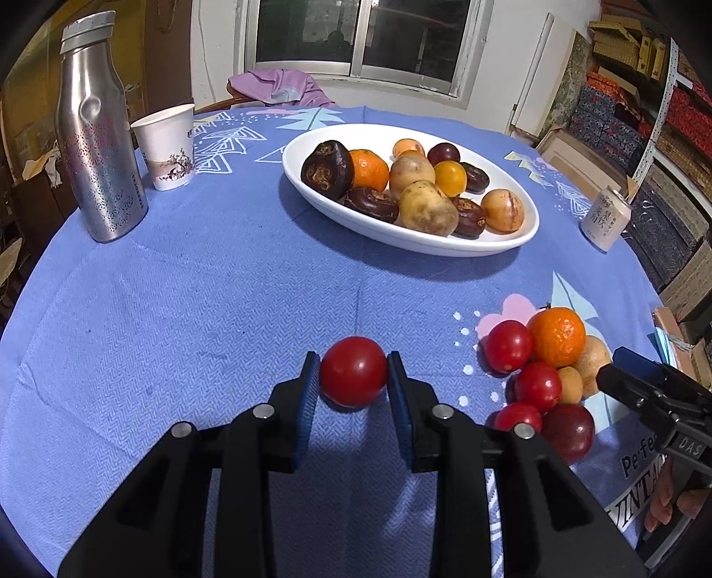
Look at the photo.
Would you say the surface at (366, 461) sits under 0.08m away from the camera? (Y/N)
N
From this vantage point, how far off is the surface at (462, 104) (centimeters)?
109.3
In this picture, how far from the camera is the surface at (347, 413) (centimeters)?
12.4
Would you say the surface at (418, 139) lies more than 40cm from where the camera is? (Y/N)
N
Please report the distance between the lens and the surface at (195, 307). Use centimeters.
14.9
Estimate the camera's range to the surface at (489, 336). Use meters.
0.146
